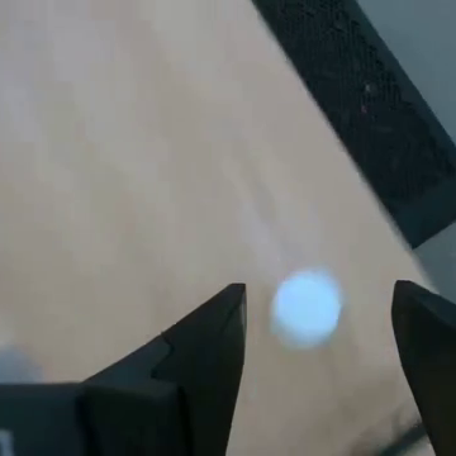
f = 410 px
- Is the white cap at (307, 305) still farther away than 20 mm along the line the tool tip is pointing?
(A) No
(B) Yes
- B
